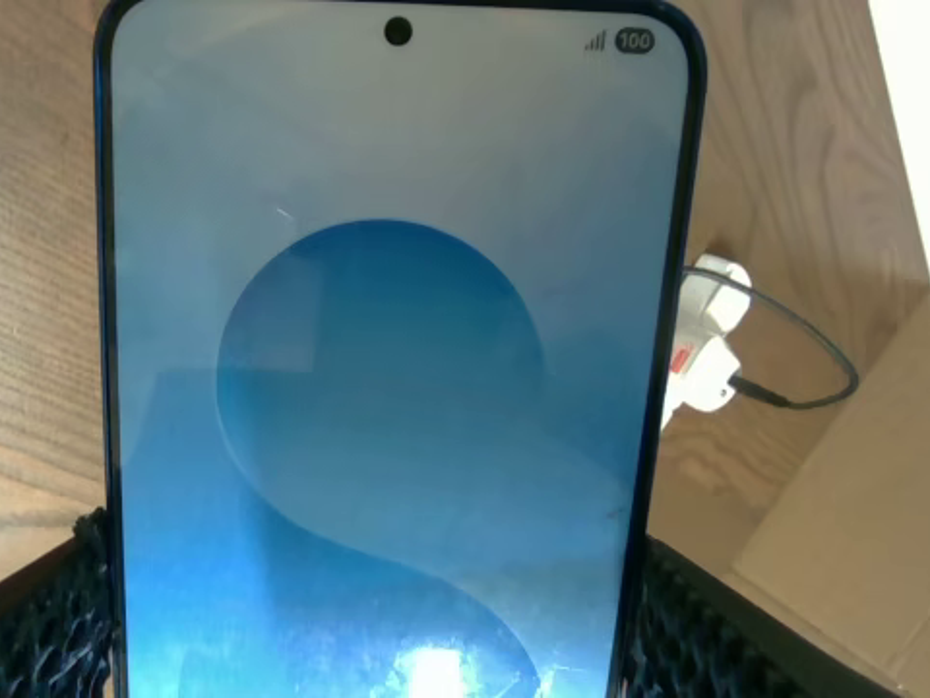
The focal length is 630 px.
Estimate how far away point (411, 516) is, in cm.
8.7
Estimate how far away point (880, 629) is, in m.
0.641
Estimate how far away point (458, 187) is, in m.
0.078
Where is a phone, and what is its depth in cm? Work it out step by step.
Location: (398, 167)
Edges: (103, 349), (667, 349)
Size in pixels = 667 − 103 = 564 px
Real size ≈ 7.5 cm
Distance = focal length × real size / size in pixels = 630 × 7.5 / 564 = 8.4 cm
